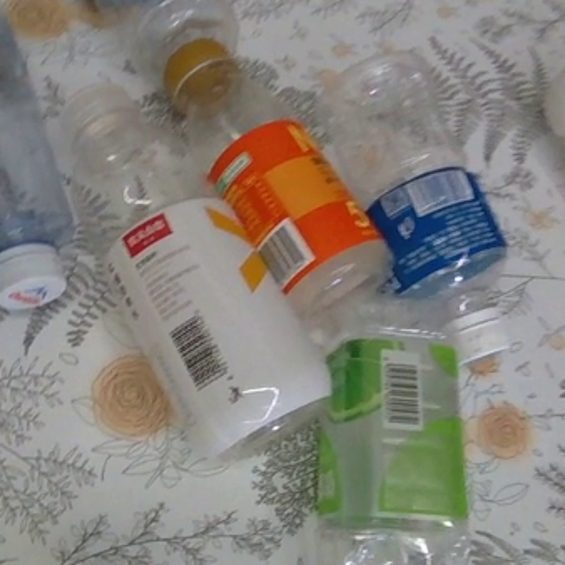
Operator: Poking the blue-labelled bottle at (428, 219) so it moves away from the image's vertical centre line: left or right side?
Robot: left
Operator: To list the smooth white-labelled bottle at (208, 325) after the blue-labelled bottle at (428, 219) when naming things across the image from one edge to the other, which edge, left or right, do you begin at?
Robot: right
